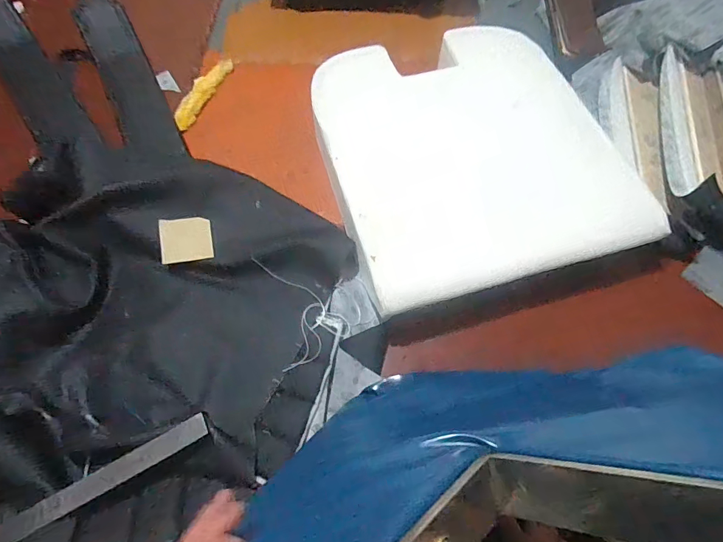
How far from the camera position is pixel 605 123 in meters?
0.880

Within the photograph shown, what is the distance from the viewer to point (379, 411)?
2.024 feet

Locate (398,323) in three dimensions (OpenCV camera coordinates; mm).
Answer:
(63, 89, 707)

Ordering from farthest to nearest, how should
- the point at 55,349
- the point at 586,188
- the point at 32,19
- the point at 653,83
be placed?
the point at 32,19 > the point at 653,83 > the point at 586,188 > the point at 55,349

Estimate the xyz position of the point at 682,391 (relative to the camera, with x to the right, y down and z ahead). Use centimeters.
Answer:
(34.4, 12.9, 44.7)

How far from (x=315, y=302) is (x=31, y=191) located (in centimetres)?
53.4

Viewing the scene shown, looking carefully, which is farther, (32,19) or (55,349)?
(32,19)

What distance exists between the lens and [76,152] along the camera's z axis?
2.590 feet

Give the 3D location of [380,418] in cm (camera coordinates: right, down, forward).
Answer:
(2.8, 21.6, 61.1)

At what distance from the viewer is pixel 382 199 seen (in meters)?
0.700

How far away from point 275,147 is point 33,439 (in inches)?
25.68

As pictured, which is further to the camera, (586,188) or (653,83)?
(653,83)

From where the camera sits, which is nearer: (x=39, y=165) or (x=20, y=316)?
(x=20, y=316)

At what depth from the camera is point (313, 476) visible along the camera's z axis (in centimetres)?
57.2

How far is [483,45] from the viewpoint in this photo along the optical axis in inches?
32.86

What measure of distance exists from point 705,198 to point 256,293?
0.795 m

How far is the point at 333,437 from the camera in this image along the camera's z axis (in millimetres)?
601

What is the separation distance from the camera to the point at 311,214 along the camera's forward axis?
0.763m

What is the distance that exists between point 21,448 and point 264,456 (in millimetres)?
323

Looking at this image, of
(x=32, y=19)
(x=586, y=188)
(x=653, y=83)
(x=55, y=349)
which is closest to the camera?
(x=55, y=349)

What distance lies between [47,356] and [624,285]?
95.2 cm

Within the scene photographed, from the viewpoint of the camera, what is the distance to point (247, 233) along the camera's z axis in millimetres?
734

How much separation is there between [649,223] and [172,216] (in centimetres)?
80.0
